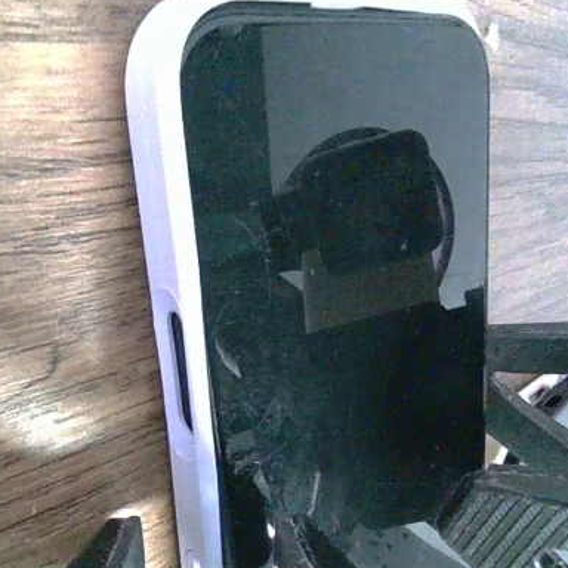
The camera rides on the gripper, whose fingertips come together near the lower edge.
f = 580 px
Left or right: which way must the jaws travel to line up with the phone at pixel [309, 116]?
Right

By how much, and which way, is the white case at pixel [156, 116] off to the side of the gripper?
0.7cm left

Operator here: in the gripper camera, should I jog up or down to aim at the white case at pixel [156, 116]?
Up

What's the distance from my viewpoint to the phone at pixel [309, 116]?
8.7cm

